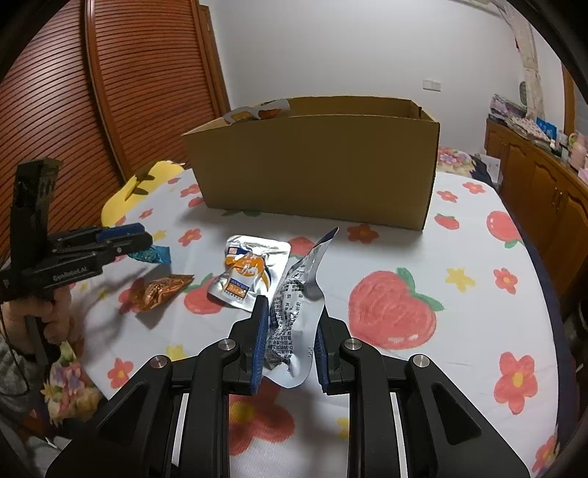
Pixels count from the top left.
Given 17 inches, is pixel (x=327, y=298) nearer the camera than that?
yes

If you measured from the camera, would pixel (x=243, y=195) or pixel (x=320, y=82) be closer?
Should be pixel (x=243, y=195).

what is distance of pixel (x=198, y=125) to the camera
I'd say 40.0 inches.

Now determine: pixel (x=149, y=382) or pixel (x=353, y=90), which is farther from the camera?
pixel (x=353, y=90)

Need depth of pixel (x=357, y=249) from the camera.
I'd estimate 8.6 inches.

